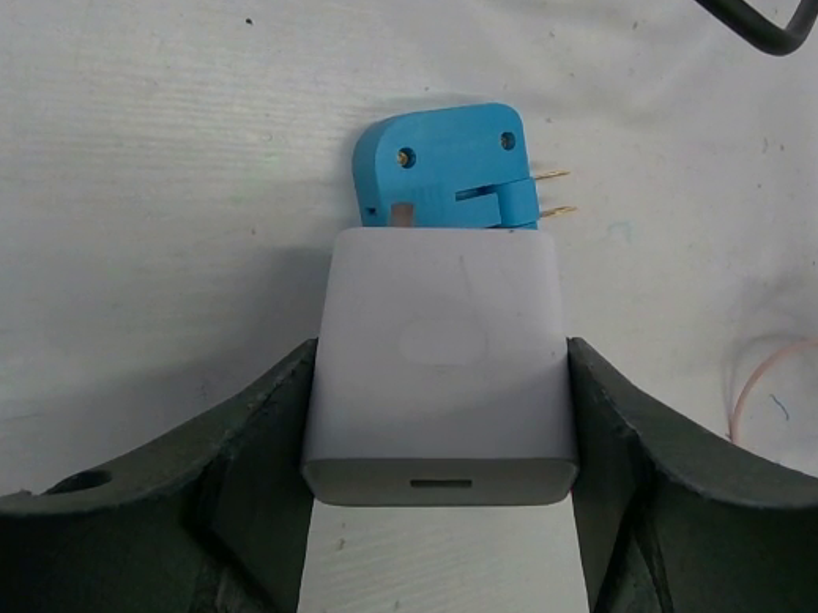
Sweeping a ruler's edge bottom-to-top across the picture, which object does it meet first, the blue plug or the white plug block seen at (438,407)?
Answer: The white plug block.
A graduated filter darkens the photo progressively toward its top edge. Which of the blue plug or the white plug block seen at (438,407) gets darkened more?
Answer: The blue plug.
